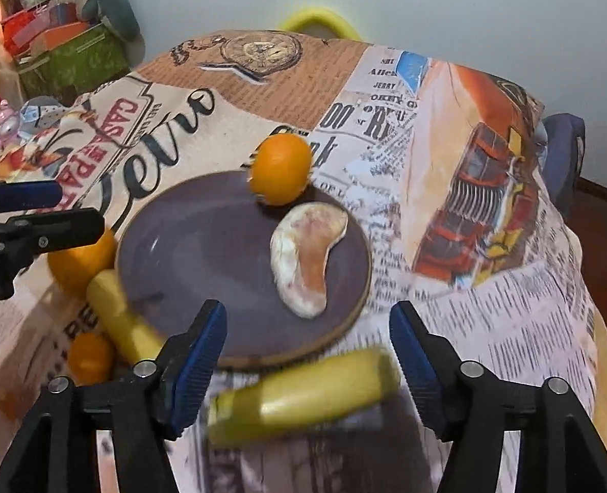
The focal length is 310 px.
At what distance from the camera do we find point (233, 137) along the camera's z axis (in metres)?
0.352

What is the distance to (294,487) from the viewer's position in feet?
0.483

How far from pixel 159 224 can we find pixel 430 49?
3.882ft

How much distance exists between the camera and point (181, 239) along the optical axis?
0.245 meters

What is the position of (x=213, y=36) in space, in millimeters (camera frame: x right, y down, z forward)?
(-158, -363, 445)

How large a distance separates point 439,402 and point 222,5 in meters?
1.431

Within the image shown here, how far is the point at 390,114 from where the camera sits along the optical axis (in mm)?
363

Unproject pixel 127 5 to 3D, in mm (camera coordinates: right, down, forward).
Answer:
(-814, -1087, 954)

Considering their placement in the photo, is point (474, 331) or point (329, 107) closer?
point (474, 331)

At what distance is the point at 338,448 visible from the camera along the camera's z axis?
164 mm

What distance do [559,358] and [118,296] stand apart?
33.6 centimetres

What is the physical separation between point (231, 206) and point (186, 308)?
10.9 cm

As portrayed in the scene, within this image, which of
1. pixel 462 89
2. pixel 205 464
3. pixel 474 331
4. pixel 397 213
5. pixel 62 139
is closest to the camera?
pixel 205 464

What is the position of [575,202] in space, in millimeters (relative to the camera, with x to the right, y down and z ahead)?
(1347, -198, 1122)

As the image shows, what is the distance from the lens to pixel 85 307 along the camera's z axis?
0.209 metres

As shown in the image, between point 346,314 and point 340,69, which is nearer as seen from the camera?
point 346,314

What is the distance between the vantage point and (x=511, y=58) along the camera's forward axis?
0.857 meters

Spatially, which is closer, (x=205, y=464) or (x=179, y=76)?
(x=205, y=464)

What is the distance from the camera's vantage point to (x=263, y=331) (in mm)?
196

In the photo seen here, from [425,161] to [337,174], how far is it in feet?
0.317

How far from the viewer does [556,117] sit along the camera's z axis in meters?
0.874

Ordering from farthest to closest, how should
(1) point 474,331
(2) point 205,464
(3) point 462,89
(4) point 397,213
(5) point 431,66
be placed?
1. (5) point 431,66
2. (3) point 462,89
3. (4) point 397,213
4. (1) point 474,331
5. (2) point 205,464

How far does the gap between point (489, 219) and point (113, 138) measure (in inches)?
17.90
